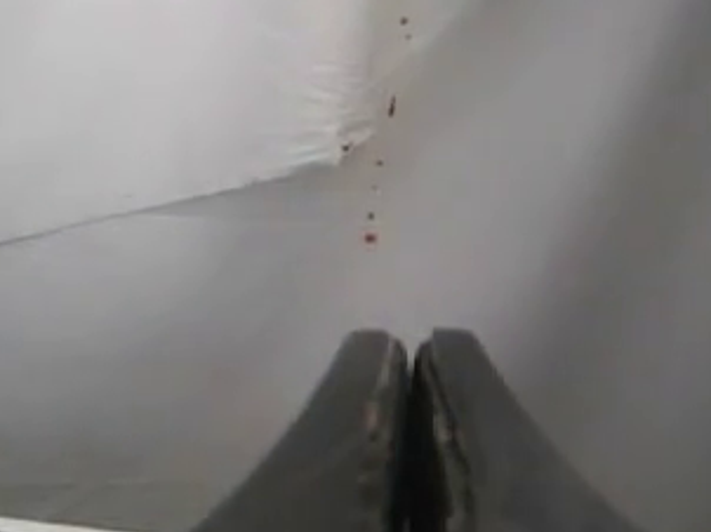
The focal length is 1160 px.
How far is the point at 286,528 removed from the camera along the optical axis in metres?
0.080

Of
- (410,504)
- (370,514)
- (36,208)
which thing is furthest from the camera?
(36,208)

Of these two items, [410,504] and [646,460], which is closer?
[410,504]

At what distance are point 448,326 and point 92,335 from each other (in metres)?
0.305

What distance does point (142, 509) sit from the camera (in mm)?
1050

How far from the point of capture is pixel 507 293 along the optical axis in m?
1.027

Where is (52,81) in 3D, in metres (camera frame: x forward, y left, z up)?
(0.944, 0.246, 0.151)

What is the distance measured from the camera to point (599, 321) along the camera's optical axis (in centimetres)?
103.8

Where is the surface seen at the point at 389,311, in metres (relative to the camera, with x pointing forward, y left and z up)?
(1.025, -0.030, -0.040)

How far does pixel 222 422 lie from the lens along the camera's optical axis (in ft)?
3.401

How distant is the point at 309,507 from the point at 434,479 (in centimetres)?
1.4

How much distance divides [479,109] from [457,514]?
0.920 metres

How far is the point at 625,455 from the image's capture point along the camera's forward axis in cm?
107.0

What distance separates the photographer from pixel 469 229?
1.011m

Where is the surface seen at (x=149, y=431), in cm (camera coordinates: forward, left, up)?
(103.2, 17.7, -14.2)

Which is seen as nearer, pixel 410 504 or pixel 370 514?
pixel 370 514

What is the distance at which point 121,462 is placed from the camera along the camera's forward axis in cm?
103.6

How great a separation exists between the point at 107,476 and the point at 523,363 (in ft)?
1.233

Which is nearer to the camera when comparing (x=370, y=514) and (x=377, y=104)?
(x=370, y=514)

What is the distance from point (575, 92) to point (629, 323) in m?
0.214

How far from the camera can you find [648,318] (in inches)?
40.93

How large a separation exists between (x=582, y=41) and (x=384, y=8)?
0.174 m

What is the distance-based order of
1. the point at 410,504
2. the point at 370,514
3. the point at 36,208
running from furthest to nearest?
the point at 36,208 → the point at 410,504 → the point at 370,514
